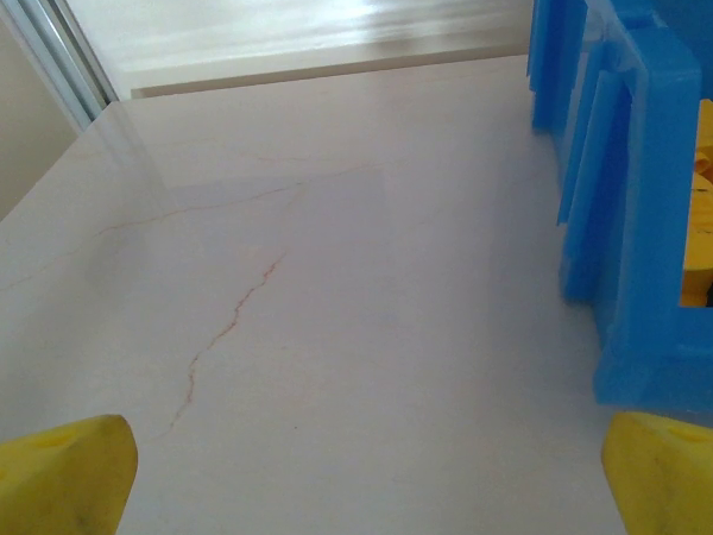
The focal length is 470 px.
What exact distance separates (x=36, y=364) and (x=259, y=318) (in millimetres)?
111

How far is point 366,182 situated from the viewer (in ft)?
0.936

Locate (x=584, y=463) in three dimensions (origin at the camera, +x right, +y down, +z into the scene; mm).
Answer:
(76, 66, 155)

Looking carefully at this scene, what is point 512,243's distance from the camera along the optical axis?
23.1 centimetres

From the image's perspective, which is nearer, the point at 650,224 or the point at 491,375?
the point at 650,224

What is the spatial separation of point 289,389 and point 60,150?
0.376 meters

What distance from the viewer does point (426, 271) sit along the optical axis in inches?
8.92

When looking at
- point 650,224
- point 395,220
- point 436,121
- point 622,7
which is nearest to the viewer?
point 650,224

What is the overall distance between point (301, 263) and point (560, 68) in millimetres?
174

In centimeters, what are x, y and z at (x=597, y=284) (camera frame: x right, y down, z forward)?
(9.6, 0.7, 18.4)

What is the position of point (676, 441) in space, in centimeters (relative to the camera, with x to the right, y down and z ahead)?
(5.2, 2.8, 7.5)

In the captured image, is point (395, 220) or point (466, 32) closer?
point (395, 220)

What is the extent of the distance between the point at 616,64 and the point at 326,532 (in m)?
0.171

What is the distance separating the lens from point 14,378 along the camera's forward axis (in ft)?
0.723

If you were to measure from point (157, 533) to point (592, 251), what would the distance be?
7.34 inches

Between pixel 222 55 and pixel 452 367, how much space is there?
1.261 feet

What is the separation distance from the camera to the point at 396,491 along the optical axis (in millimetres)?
158

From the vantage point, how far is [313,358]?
0.662 feet

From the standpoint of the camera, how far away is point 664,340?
0.391 feet

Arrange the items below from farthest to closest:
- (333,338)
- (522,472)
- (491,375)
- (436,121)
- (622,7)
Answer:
(436,121) → (333,338) → (491,375) → (522,472) → (622,7)

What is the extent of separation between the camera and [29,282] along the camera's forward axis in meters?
0.270

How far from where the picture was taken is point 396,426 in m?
0.175
